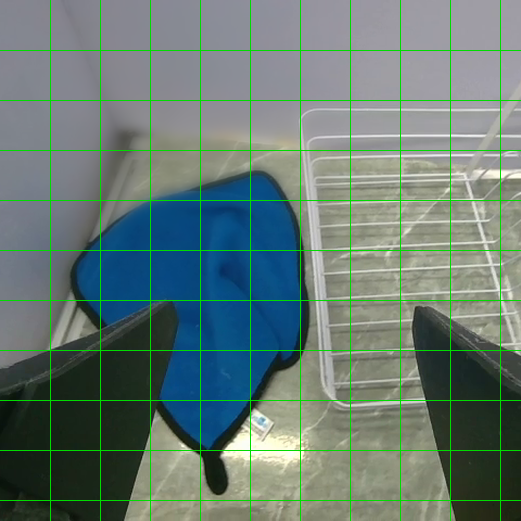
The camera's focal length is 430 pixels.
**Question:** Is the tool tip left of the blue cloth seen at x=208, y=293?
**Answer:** no

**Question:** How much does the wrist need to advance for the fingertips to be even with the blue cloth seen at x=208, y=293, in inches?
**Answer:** 6.5 inches

